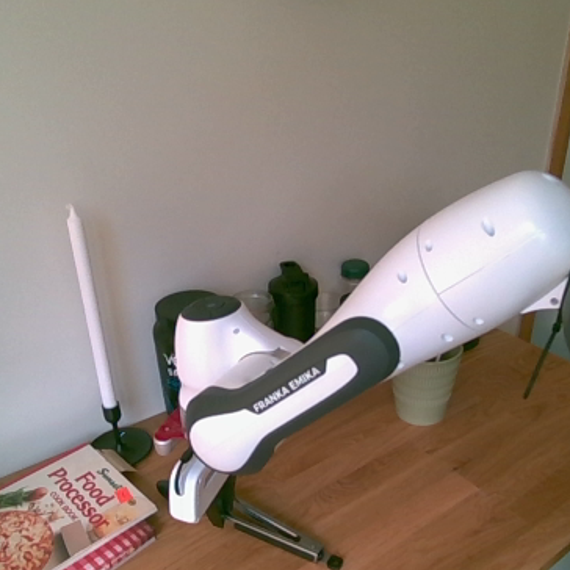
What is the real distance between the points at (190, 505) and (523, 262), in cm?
47.6
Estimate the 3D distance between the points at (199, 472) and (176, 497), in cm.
4.3
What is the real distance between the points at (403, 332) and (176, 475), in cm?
34.1
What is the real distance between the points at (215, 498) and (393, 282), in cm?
43.6
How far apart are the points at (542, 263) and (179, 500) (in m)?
0.493
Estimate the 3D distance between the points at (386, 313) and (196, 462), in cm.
34.0
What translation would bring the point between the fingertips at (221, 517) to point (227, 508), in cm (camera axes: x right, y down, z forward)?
0.9, -1.3, 0.4
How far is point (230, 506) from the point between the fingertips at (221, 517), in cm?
2.1
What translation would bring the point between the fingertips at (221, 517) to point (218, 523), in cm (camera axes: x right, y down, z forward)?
-0.1, 0.1, -2.7
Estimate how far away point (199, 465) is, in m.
0.744
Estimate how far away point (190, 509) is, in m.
0.747
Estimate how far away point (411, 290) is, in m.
0.515
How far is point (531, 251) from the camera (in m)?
0.462
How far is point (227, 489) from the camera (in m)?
0.878
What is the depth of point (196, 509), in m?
0.752
